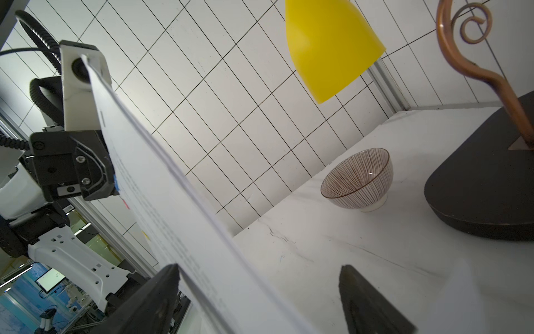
how far do the fingers have to go forward to get to the striped bowl located at <343, 186>
In millimeters, please. No need to be exact.
235 millimeters

How far sideways must you move the gripper to be aligned with the striped bowl located at <343, 186>? In millimeters, please. No need to be exact.
right by 156 millimeters

